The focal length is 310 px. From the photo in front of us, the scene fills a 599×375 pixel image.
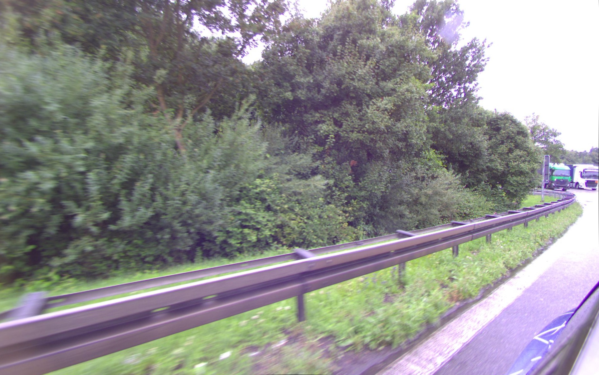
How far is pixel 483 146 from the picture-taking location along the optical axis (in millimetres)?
19993

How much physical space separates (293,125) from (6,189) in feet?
31.3

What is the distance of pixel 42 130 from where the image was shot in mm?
4965

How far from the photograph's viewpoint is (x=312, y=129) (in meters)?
10.6

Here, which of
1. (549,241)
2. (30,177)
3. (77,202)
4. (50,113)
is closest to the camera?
(30,177)

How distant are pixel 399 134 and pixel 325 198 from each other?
455 centimetres

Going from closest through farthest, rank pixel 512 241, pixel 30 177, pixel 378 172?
pixel 30 177 < pixel 512 241 < pixel 378 172

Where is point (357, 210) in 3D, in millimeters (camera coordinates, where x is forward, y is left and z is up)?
(11048, -2221, -914)

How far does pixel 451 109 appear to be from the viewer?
51.3 feet

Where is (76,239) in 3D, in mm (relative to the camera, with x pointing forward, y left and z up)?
(5161, 3653, -884)

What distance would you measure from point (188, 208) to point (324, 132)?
5225 mm

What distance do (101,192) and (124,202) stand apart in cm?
83

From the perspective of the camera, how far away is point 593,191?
49896mm

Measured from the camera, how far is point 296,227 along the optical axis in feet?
27.9

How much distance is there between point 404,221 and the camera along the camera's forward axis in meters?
12.6

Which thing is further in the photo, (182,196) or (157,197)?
(182,196)

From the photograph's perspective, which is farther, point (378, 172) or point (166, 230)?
point (378, 172)

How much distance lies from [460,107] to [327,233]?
11.0 metres

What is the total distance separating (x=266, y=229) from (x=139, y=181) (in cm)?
334

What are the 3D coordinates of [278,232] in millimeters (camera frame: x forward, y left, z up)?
(8645, 483, -1311)

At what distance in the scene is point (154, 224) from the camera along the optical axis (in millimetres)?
6829

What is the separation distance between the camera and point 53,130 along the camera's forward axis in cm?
495

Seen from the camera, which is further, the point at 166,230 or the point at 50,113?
the point at 166,230
